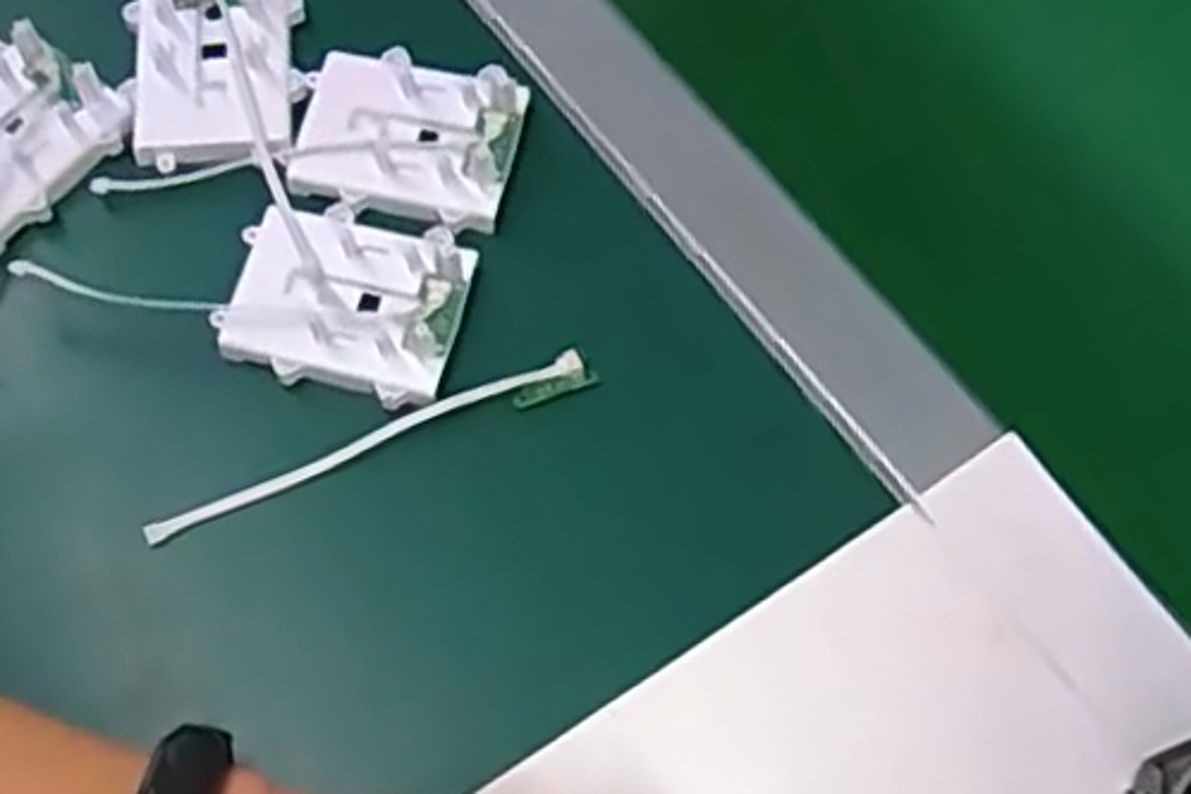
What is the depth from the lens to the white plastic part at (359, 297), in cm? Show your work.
Opposite edges: (239, 273), (458, 332)
Physical span across the view: about 8.3 cm
Span in the image = sqrt((458 - 239)^2 + (332 - 273)^2) = 227 px
Focal length: about 1400 px
Depth = focal length * physical span / span in the image = 1400 * 8.3 / 227 = 51.2 cm
